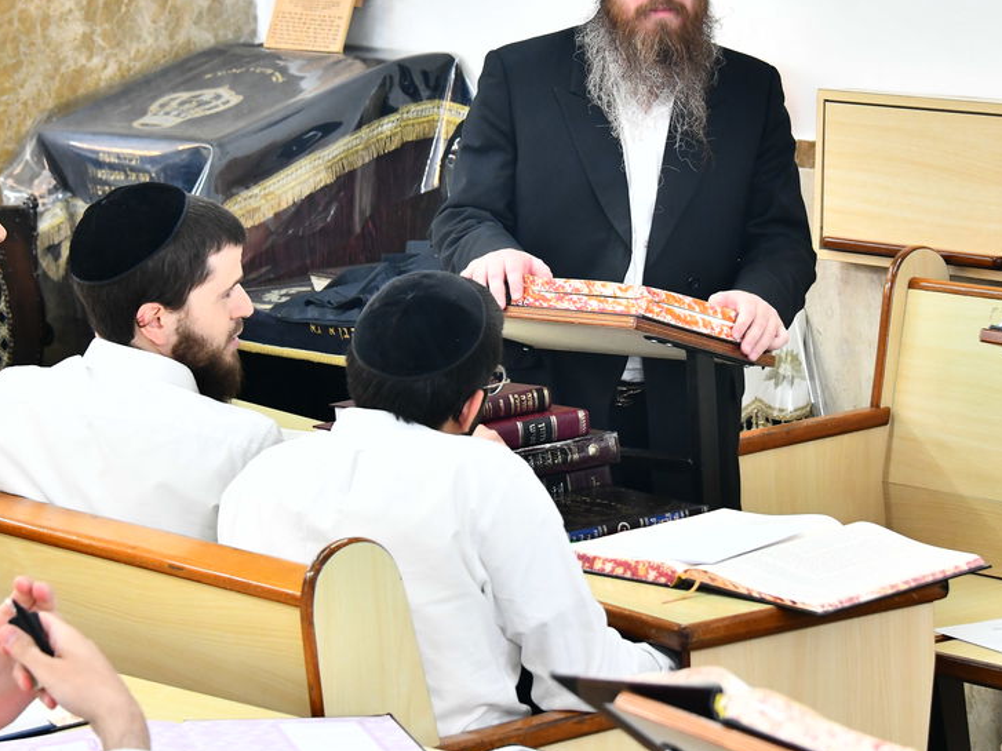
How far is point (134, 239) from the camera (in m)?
4.62
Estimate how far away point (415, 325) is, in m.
4.27
